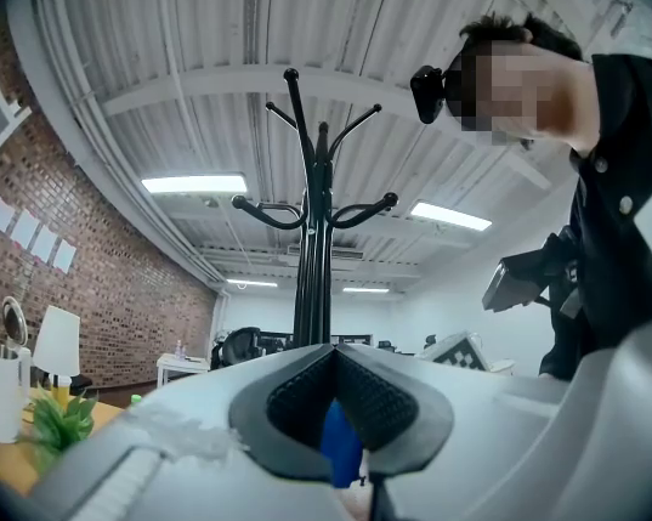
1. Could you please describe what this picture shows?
A wide-angle view from a gripper looks up at a black coat rack in a bright room with a white ceiling and a brick wall, while a person in dark clothing leans in on the right.
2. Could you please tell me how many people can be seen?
There is one person in view.
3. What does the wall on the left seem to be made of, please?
Brick
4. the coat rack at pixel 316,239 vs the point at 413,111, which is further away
The point at 413,111
